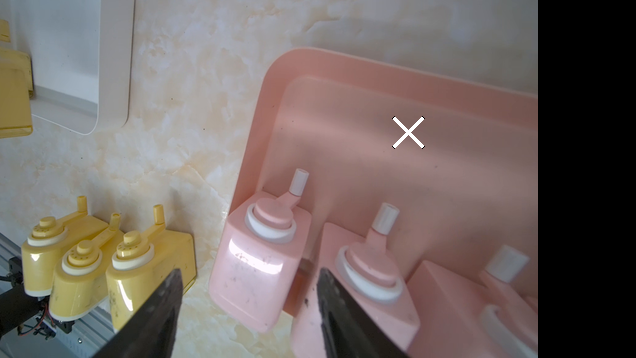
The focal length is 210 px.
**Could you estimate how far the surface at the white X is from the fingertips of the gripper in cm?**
15.1 cm.

